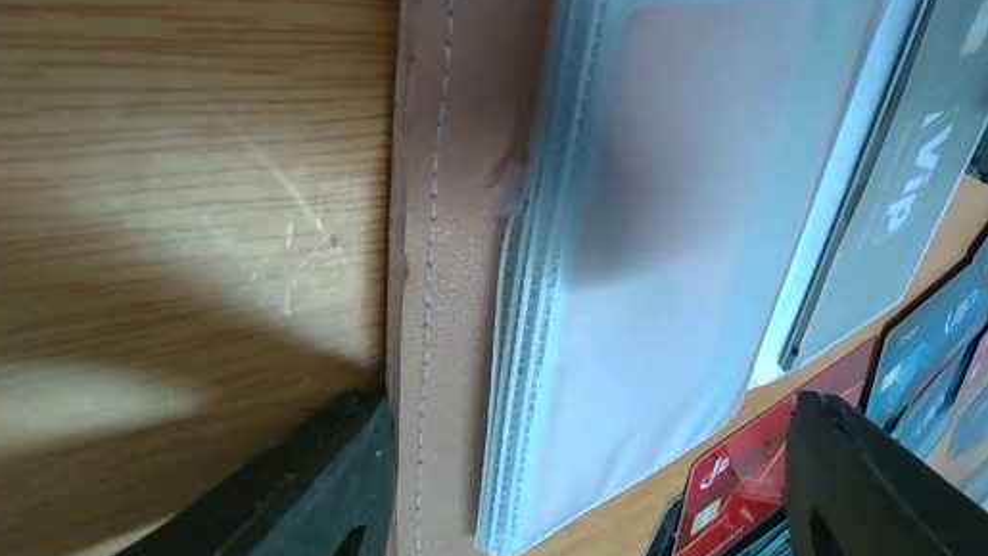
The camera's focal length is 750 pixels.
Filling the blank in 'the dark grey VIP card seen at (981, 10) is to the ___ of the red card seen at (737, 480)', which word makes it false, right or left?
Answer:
left
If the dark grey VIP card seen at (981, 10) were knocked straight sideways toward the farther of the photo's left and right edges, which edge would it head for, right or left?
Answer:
left
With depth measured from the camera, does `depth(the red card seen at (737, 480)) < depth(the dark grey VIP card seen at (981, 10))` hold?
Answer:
no
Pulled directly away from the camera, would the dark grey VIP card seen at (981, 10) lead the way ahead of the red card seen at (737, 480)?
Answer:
no
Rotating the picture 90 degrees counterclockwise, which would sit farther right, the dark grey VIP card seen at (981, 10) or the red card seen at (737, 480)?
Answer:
the red card
